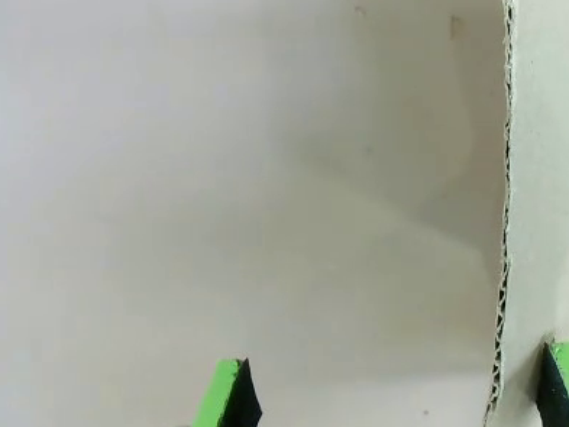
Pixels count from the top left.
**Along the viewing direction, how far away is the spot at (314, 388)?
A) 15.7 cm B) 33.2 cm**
B) 33.2 cm

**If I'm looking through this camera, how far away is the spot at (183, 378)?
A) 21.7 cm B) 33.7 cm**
B) 33.7 cm

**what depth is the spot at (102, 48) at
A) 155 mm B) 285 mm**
B) 285 mm

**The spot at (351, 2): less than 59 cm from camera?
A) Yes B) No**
A) Yes

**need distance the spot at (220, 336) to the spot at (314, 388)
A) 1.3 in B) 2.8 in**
B) 2.8 in

